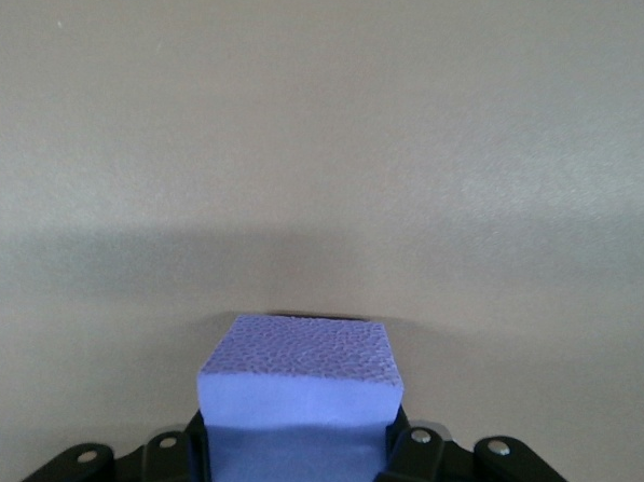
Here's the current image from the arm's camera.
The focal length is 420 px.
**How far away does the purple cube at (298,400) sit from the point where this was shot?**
11.6 centimeters

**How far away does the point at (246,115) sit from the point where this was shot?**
19.0 centimeters

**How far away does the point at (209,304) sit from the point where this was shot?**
19.3 centimeters

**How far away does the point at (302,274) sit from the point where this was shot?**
19.0 centimeters

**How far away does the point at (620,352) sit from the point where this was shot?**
18.2 centimeters

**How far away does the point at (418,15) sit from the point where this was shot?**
18.4 centimeters

